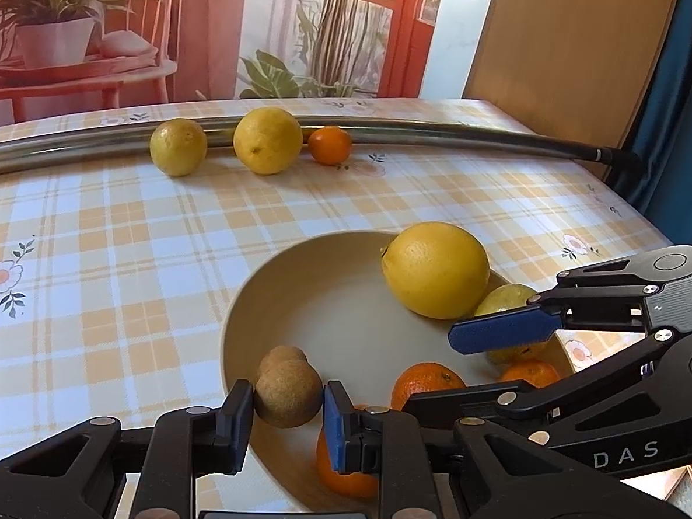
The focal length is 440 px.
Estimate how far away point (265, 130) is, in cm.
32.3
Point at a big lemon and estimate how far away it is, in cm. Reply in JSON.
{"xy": [437, 270], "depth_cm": 22.6}
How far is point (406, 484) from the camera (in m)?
0.07
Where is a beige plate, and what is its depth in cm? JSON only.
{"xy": [247, 302], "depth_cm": 21.8}
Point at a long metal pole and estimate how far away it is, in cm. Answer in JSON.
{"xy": [60, 147], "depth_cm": 32.4}
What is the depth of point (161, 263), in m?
0.27
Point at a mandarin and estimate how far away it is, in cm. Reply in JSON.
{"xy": [330, 145], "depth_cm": 37.0}
